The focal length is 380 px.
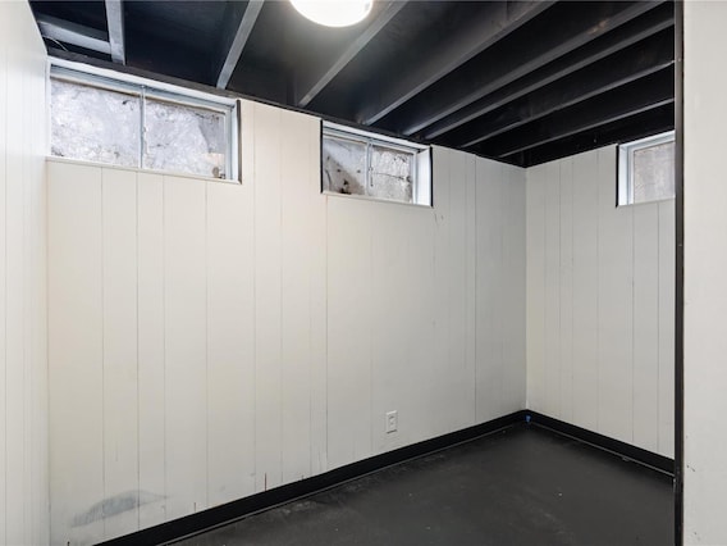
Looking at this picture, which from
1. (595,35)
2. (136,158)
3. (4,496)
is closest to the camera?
(4,496)

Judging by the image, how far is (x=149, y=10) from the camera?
181 cm

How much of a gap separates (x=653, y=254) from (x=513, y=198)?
1.14 meters

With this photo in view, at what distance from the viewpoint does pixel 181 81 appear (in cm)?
202

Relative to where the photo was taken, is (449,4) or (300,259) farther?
(300,259)

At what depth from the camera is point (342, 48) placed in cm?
185

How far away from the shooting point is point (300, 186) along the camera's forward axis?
2.30m

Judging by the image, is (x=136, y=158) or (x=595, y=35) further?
(x=136, y=158)

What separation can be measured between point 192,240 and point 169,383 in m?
0.73

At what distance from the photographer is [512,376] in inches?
129

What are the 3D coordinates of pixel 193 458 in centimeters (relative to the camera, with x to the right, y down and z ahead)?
(-87, 95, 201)

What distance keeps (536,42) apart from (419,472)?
8.48 feet

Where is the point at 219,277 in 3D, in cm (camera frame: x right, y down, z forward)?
(-76, 2, 207)

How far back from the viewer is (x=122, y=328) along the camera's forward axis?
6.08 ft

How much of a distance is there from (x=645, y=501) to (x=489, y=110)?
251 centimetres

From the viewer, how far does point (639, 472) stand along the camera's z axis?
2.47 meters

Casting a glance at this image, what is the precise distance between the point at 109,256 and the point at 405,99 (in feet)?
5.73

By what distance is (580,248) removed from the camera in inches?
118

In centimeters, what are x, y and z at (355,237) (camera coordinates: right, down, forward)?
(-5, -23, 250)

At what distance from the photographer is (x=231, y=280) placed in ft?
6.90

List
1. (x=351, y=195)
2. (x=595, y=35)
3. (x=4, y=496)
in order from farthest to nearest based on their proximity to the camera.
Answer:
1. (x=351, y=195)
2. (x=595, y=35)
3. (x=4, y=496)

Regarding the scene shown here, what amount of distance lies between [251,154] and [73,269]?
3.30 ft
